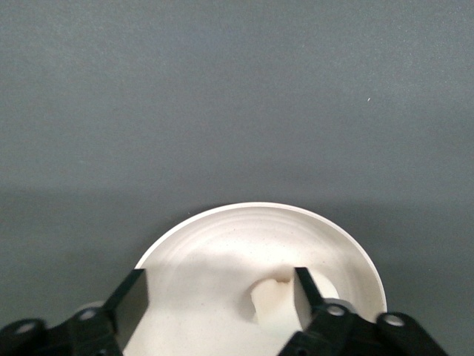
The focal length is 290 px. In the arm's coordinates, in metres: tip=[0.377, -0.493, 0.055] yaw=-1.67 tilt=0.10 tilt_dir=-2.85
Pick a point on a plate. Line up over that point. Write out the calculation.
Plate: at (221, 244)
Spot straight below the gripper: (223, 250)
Gap right in the image ~ 0.000 m
Gap up in the image ~ 0.005 m
Image right, in the arm's axes = (cos(yaw), sin(yaw)) = (cos(-1.67), sin(-1.67)) = (-0.099, -0.995)
Image up, in the arm's axes = (-sin(yaw), cos(yaw)) = (0.995, -0.099)
Move = gap right * image right + gap up * image up = 0.000 * (-0.099, -0.995) + 0.005 * (0.995, -0.099) = (0.005, 0.000) m
New position = tip + move = (0.377, -0.493) + (0.005, 0.000) = (0.382, -0.493) m
Distance to move = sqrt(0.005**2 + 0.000**2) = 0.005 m
Already lined up (within 0.02 m)? 0.005 < 0.02, so yes
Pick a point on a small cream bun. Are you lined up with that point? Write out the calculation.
Small cream bun: at (272, 304)
Spot straight below the gripper: (223, 250)
Gap right in the image ~ 0.035 m
Gap up in the image ~ -0.037 m
Image right, in the arm's axes = (cos(yaw), sin(yaw)) = (cos(-1.67), sin(-1.67)) = (-0.099, -0.995)
Image up, in the arm's axes = (-sin(yaw), cos(yaw)) = (0.995, -0.099)
Move = gap right * image right + gap up * image up = 0.035 * (-0.099, -0.995) + (-0.037) * (0.995, -0.099) = (-0.040, -0.031) m
New position = tip + move = (0.377, -0.493) + (-0.040, -0.031) = (0.337, -0.524) m
Distance to move = sqrt((-0.040)**2 + (-0.031)**2) = 0.051 m
Lined up (within 0.02 m)? 0.051 >= 0.02, so no
